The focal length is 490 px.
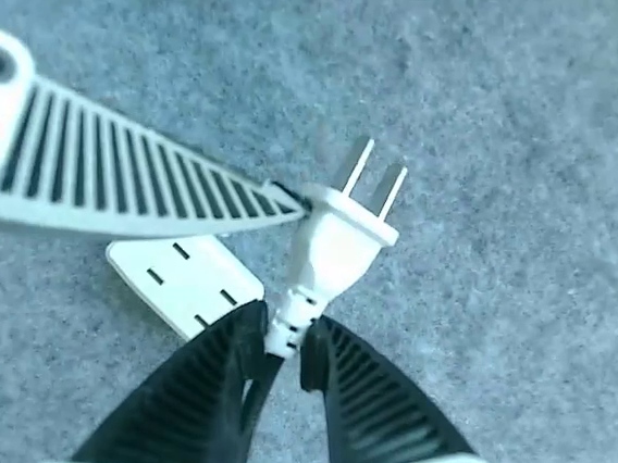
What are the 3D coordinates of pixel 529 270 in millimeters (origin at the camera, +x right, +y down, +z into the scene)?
(84, 15, 187)

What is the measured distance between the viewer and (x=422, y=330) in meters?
0.185

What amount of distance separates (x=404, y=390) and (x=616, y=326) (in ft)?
0.448

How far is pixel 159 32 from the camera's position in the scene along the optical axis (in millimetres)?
178

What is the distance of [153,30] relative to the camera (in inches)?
7.02

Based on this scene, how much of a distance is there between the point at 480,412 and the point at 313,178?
4.30 inches

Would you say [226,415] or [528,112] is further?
[528,112]

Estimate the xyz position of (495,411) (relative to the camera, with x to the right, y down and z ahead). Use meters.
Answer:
(0.071, 0.069, 0.187)

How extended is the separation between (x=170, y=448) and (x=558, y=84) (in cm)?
18.2

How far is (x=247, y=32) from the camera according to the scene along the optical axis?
7.07 inches

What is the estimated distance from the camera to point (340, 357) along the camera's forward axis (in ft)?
0.355

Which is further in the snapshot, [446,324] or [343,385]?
[446,324]

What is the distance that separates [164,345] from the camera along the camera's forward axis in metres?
0.182

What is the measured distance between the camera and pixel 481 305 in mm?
186

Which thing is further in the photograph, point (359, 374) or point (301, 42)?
point (301, 42)

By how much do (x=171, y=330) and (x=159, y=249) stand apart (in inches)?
1.41

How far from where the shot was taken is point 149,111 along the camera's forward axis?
0.587 feet
